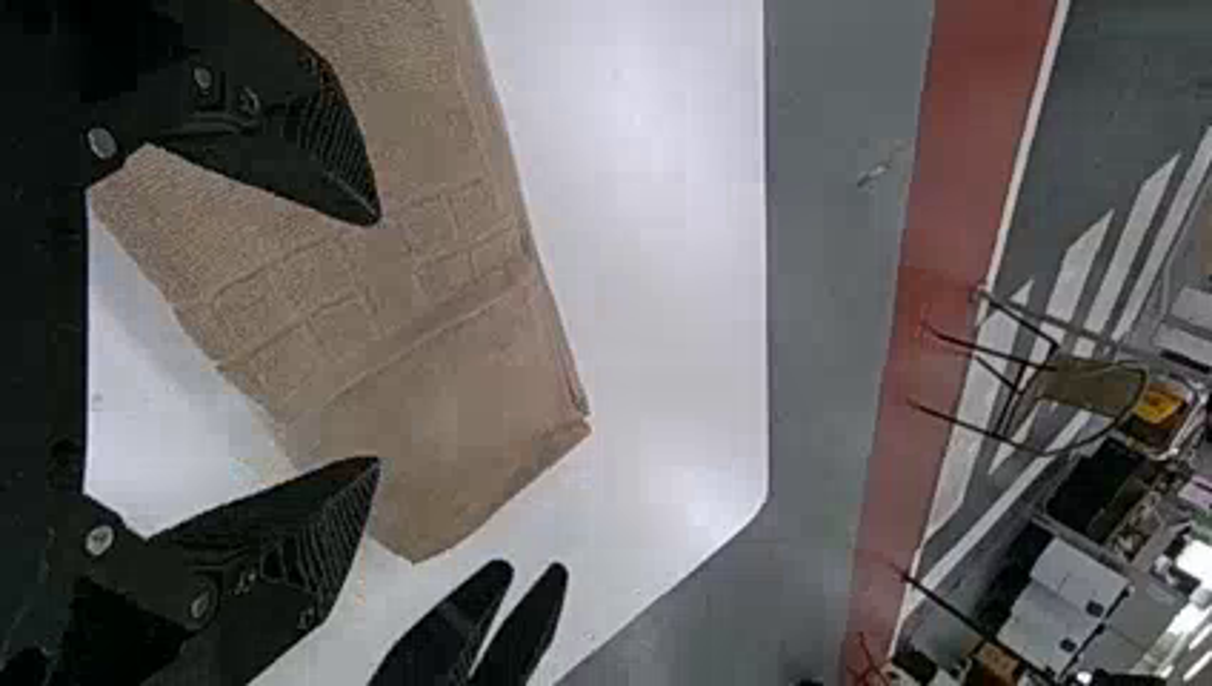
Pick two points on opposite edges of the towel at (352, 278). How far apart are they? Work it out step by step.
True span ≈ 17.3 cm
Endpoints: (229, 379), (509, 151)
Span in the image = √((509 - 229)² + (379 - 151)²) = 361 px
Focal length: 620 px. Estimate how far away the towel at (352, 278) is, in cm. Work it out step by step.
Depth = focal length × true span / span in the image = 620 × 17.3 / 361 = 29.7 cm
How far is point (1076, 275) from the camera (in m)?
4.09
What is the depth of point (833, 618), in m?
4.20
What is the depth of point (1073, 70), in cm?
268.2
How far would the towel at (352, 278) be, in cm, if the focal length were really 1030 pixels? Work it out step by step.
Depth = focal length × true span / span in the image = 1030 × 17.3 / 361 = 49.4 cm
